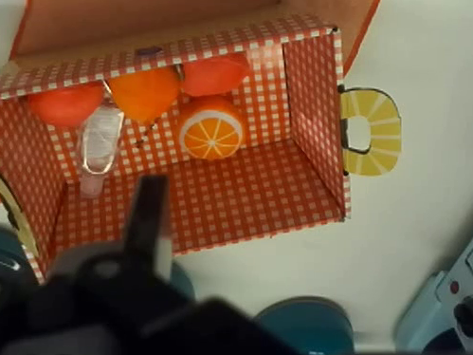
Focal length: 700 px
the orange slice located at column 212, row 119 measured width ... 2 inches.
